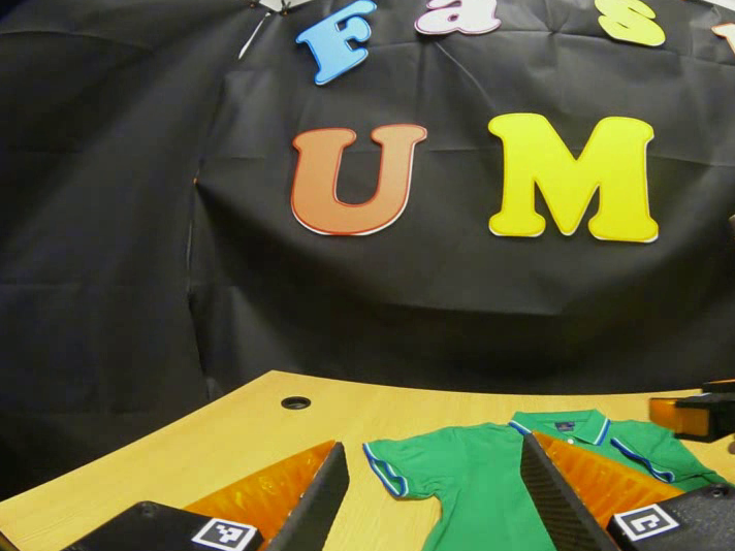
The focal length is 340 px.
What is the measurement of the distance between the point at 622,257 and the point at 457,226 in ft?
1.088

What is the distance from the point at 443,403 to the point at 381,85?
0.779 meters

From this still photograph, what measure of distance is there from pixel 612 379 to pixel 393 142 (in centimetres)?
72.4

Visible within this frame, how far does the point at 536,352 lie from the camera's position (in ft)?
1.831

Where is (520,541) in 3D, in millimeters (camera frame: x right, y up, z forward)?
(119, -274, 181)

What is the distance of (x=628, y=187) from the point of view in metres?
0.467

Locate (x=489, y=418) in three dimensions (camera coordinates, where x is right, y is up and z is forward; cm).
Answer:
(18.2, -25.4, 44.3)

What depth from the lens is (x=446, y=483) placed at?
29.3cm

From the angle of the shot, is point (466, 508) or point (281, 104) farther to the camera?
point (281, 104)

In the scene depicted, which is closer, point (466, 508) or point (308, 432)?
point (466, 508)

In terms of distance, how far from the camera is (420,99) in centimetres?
63.2

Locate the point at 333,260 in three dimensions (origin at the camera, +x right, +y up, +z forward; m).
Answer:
(-0.071, 0.035, 0.686)

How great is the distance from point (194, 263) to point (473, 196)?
0.697 metres

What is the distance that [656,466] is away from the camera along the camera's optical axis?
0.219 meters

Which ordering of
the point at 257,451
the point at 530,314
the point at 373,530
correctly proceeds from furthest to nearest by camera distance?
the point at 530,314
the point at 257,451
the point at 373,530

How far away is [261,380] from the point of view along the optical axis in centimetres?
63.4

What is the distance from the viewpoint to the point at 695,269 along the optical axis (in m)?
0.413

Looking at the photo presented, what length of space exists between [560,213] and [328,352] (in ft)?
1.909

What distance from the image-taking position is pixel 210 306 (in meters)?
0.797

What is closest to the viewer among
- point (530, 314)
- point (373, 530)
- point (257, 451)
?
point (373, 530)

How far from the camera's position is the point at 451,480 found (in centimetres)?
29.7

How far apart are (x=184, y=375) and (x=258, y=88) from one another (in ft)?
2.869

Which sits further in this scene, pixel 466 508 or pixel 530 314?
pixel 530 314
